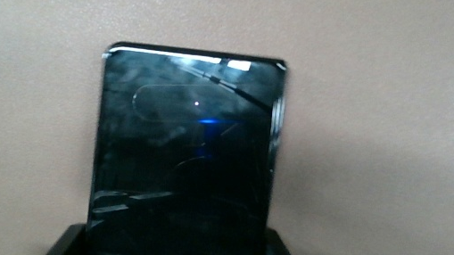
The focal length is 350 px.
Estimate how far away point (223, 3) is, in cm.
14.3
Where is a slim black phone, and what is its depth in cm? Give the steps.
Pixel: (192, 117)
Edges: (92, 183), (268, 200)
Apparent size = sqrt((268 - 92)**2 + (200 - 183)**2) = 177 px
Physical size ~ 6.9 cm
Depth = focal length * physical size / apparent size = 350 * 6.9 / 177 = 13.6 cm
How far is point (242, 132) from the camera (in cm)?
13.1
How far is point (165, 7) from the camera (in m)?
0.144
